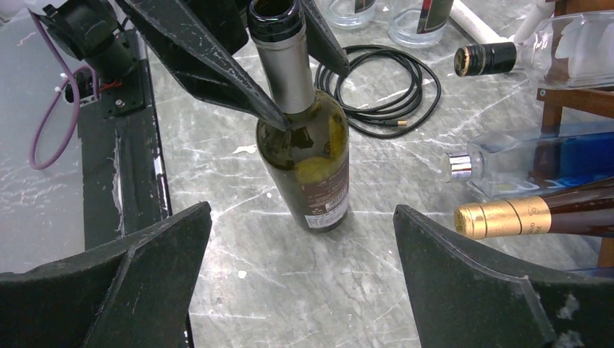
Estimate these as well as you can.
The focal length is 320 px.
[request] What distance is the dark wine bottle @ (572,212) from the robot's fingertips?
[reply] My estimate: 218 millimeters.
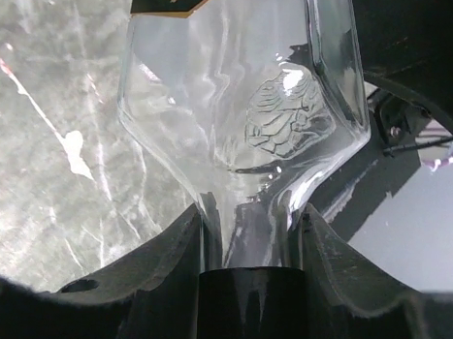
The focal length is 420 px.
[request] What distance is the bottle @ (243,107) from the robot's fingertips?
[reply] My estimate: 49 millimeters.
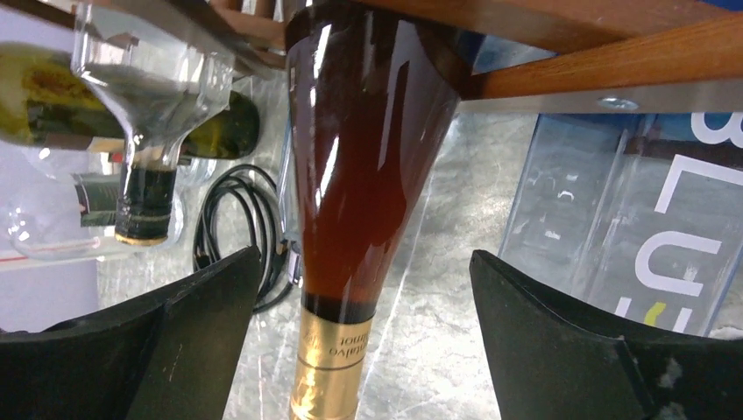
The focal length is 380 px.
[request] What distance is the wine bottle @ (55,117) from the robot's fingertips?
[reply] My estimate: 271 millimeters.
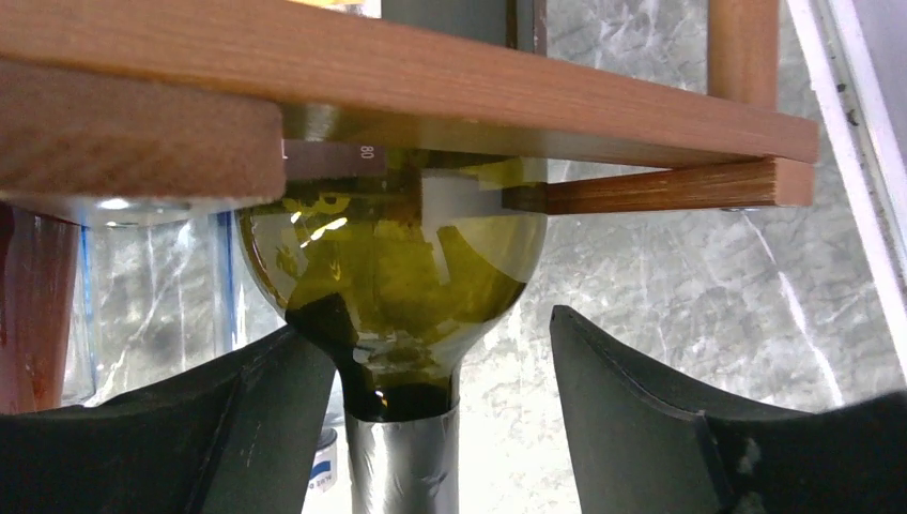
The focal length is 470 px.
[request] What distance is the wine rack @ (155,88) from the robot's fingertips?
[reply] My estimate: 120 millimeters.
